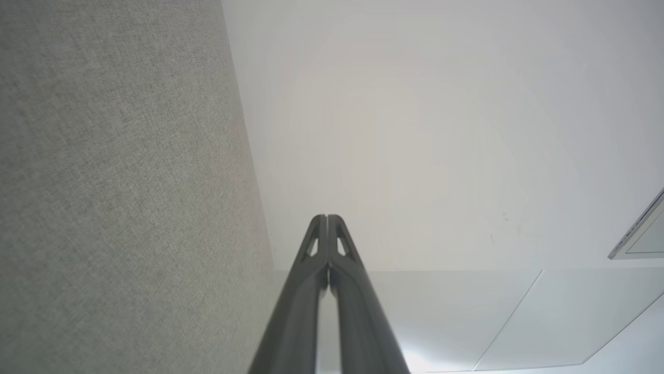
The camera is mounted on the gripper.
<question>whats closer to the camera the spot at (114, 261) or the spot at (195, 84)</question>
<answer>The spot at (114, 261).</answer>
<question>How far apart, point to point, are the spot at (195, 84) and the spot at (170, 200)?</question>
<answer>11.7cm.</answer>
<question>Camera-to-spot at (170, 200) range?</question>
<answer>20.4cm.</answer>
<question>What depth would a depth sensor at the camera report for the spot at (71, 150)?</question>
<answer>12.9cm.</answer>
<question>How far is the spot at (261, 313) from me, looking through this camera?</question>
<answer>44.0cm.</answer>
